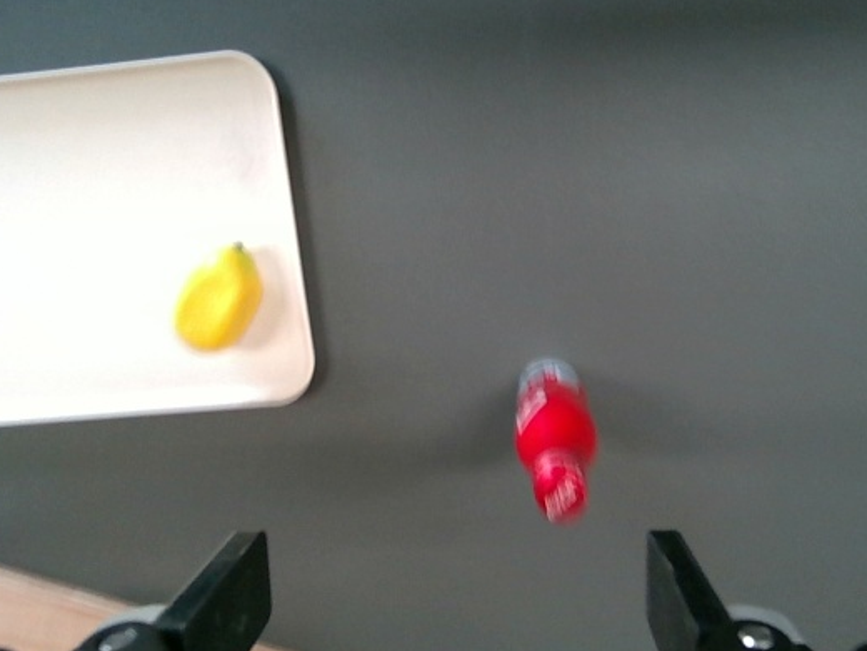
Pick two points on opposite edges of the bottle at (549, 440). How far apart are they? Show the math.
True size ≈ 5.3 cm
Endpoints: (514, 440), (597, 440)
Size in pixels = 597 - 514 = 83 px
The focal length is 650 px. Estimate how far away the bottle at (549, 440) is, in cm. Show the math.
Distance from the camera = focal length · true size / size in pixels = 650 · 5.3 / 83 = 41.5 cm
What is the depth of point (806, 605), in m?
0.510
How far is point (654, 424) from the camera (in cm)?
49.2
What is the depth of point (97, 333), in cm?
49.4
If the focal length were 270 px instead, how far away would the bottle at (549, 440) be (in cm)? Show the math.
Distance from the camera = focal length · true size / size in pixels = 270 · 5.3 / 83 = 17.2 cm
